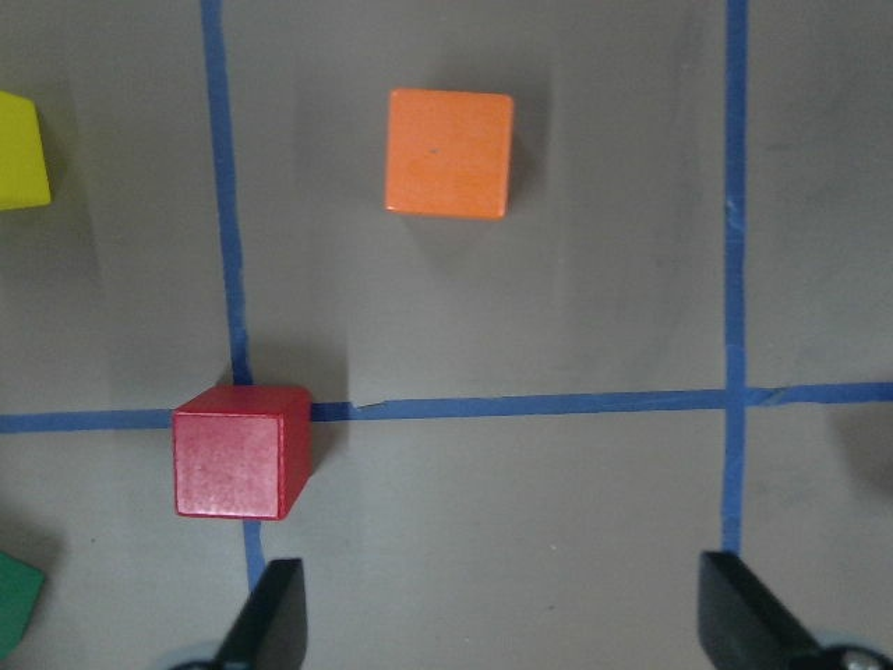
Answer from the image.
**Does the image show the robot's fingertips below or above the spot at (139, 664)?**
above

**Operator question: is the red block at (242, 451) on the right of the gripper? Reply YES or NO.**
NO

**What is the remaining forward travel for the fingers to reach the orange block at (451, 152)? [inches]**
~4.5 inches

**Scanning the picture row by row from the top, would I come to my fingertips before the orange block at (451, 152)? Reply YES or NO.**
NO

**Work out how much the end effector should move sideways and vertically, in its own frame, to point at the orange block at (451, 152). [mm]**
11 millimetres to the left; 119 millimetres up

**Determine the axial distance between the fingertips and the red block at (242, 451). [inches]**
~4.8 inches

